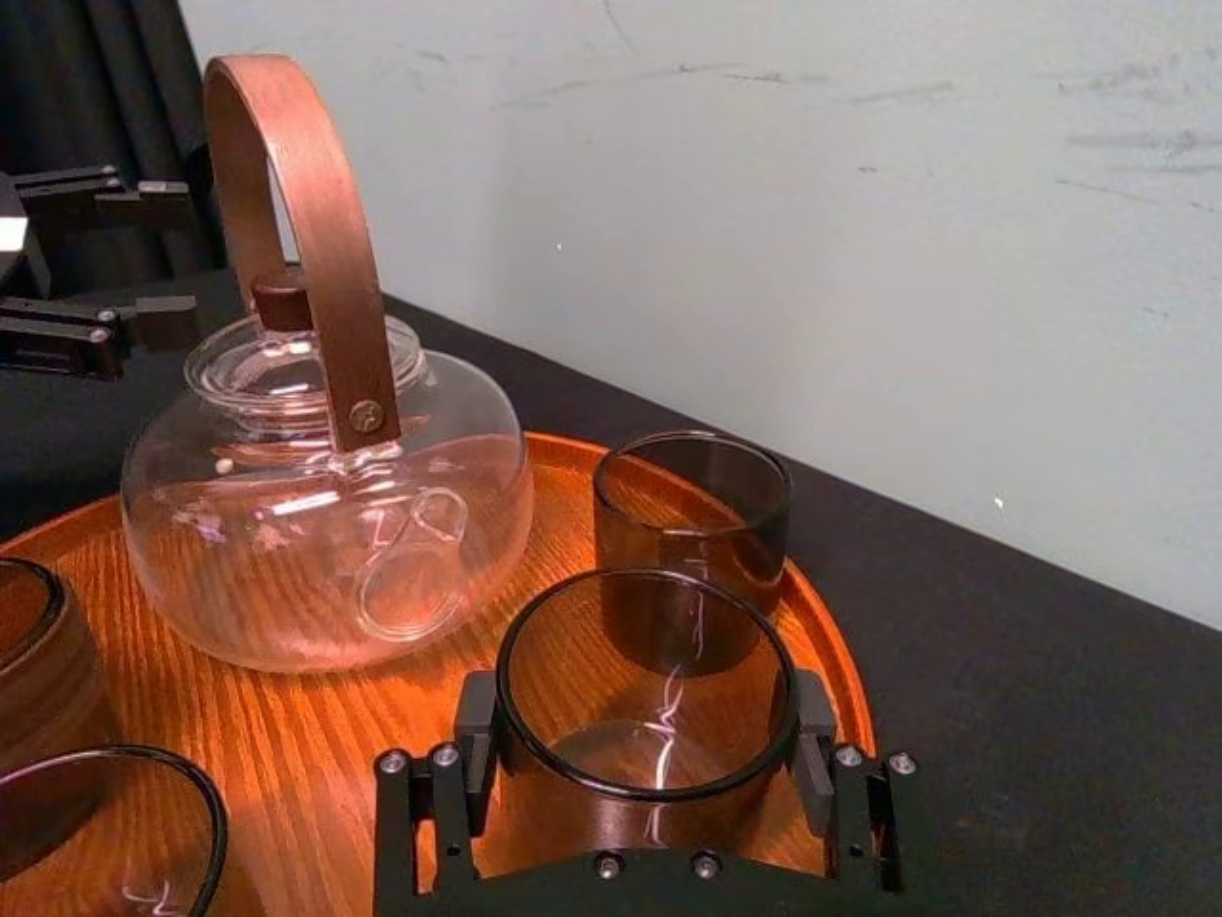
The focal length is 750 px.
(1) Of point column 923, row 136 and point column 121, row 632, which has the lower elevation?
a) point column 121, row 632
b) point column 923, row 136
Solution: a
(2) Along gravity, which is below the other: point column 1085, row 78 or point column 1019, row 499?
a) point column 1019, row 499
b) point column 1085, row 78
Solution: a
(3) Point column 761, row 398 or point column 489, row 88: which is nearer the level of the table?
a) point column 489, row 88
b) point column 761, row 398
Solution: b
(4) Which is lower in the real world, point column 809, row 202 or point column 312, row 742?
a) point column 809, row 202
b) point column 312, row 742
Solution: b
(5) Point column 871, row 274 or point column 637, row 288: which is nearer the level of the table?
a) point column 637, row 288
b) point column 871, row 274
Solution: a
